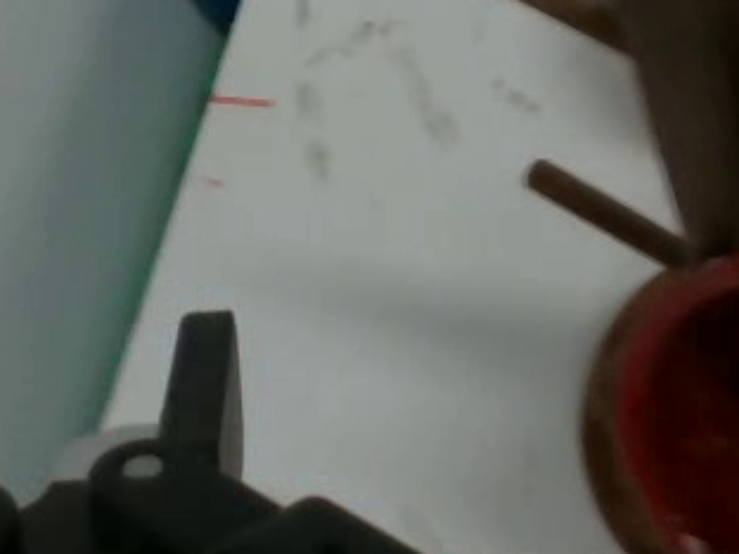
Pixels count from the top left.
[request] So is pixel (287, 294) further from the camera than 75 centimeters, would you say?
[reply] nope
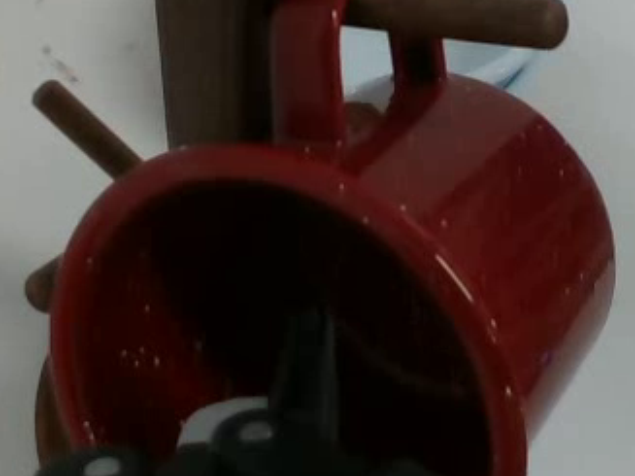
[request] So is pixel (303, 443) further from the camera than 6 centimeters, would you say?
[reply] yep
